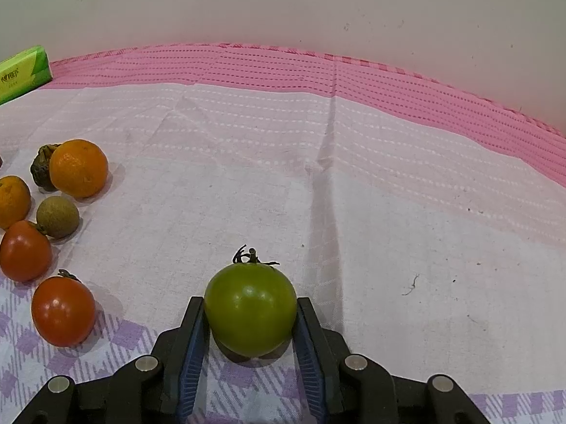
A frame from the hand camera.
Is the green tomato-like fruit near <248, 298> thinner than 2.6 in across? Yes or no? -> Yes.
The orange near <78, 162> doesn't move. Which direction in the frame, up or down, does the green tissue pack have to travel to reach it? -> Down.
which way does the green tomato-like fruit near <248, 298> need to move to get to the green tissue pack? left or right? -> Left.
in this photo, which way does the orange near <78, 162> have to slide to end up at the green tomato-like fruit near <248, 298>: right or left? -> Right.
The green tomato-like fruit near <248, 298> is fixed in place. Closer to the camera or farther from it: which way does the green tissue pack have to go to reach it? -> Closer.
